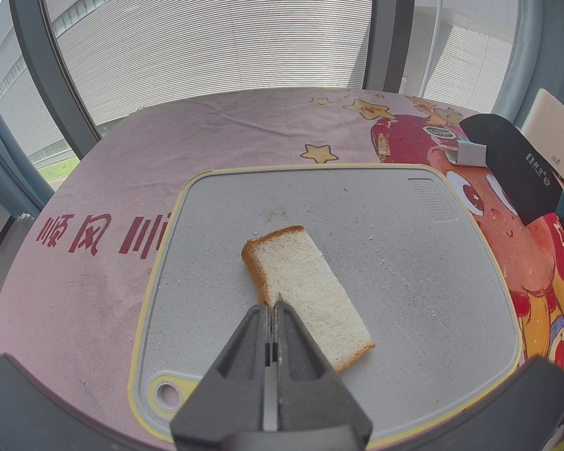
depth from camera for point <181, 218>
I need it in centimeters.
I'd say 14.0 cm.
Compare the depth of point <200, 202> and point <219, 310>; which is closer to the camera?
Point <219, 310>.
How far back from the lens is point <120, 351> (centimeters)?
Its depth is about 8.4 cm.
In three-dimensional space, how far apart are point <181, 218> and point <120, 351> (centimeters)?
Best guess: 10.5 cm.
